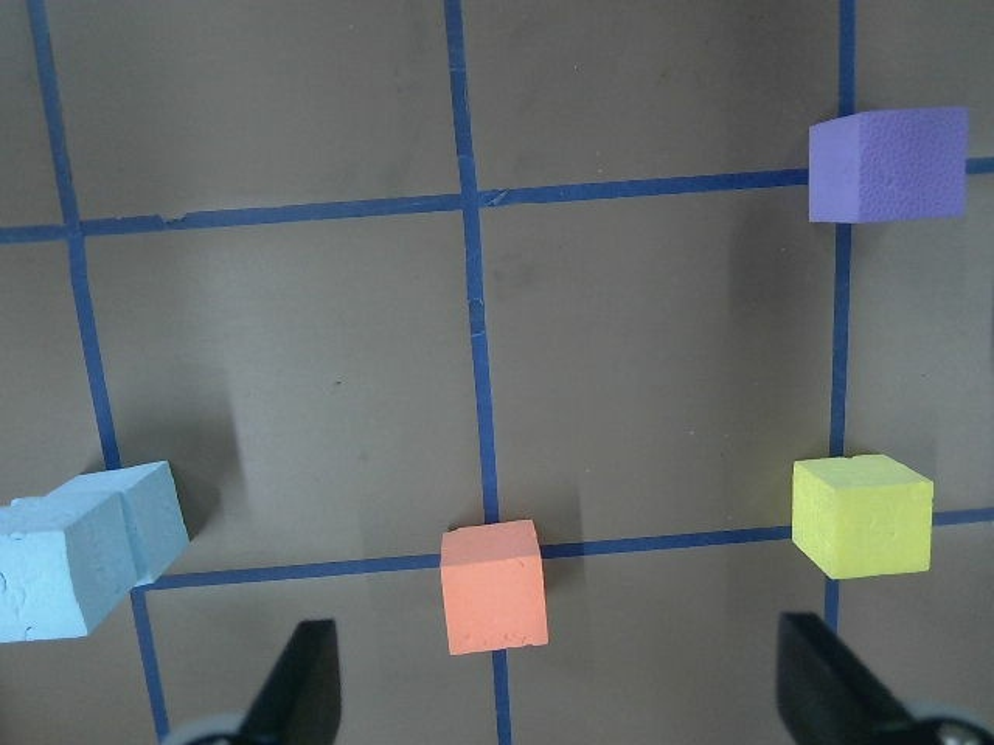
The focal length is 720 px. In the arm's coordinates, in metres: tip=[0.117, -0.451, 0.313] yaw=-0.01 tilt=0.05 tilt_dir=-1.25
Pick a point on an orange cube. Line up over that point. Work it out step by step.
Orange cube: pixel (491, 562)
Spot straight below the gripper: (512, 394)
Error right in the picture ≈ -0.016 m
Error up in the picture ≈ -0.093 m
Picture right, in the arm's axes = (cos(yaw), sin(yaw)) = (cos(-0.01), sin(-0.01)) = (1.000, -0.010)
Picture up, in the arm's axes = (-sin(yaw), cos(yaw)) = (0.010, 1.000)
Move = error right * picture right + error up * picture up = -0.016 * (1.000, -0.010) + (-0.093) * (0.010, 1.000) = (-0.017, -0.093) m
Goal = tip + move = (0.117, -0.451) + (-0.017, -0.093) = (0.100, -0.544) m
Length of the move = sqrt((-0.017)^2 + (-0.093)^2) = 0.095 m
Lined up before the move (within 0.02 m)? 0.095 >= 0.02, so no
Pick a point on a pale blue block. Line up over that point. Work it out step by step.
Pale blue block: pixel (157, 531)
Spot straight below the gripper: (512, 394)
Error right in the picture ≈ -0.221 m
Error up in the picture ≈ -0.075 m
Picture right, in the arm's axes = (cos(yaw), sin(yaw)) = (cos(-0.01), sin(-0.01)) = (1.000, -0.010)
Picture up, in the arm's axes = (-sin(yaw), cos(yaw)) = (0.010, 1.000)
Move = error right * picture right + error up * picture up = -0.221 * (1.000, -0.010) + (-0.075) * (0.010, 1.000) = (-0.222, -0.073) m
Goal = tip + move = (0.117, -0.451) + (-0.222, -0.073) = (-0.105, -0.524) m
Length of the move = sqrt((-0.222)^2 + (-0.073)^2) = 0.234 m
Lined up before the move (within 0.02 m)? 0.234 >= 0.02, so no
